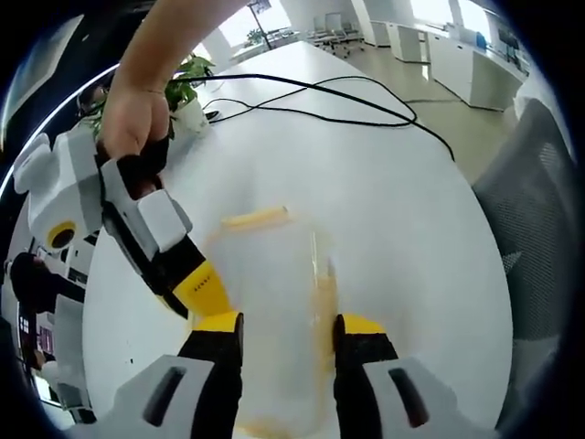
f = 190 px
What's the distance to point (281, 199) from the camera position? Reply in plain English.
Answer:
Maybe 25.1 centimeters.
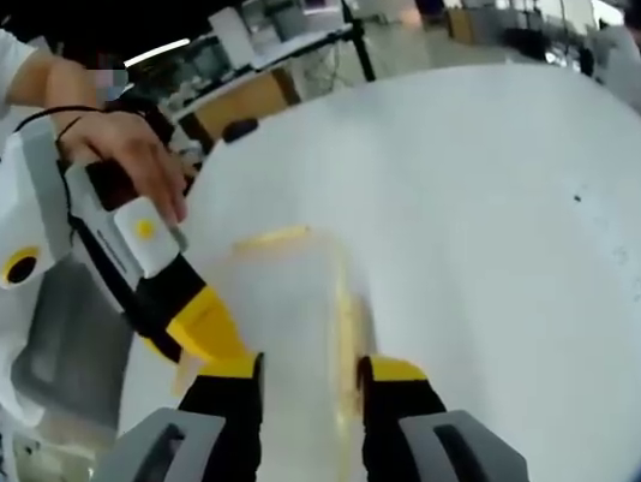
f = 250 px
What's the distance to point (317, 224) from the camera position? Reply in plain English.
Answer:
Maybe 27.7 centimeters.
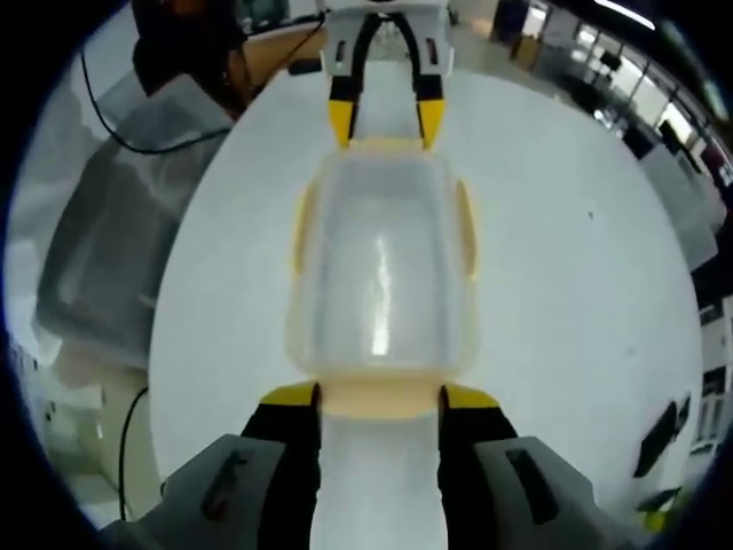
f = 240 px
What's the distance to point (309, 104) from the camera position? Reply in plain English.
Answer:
Maybe 33.3 centimeters.
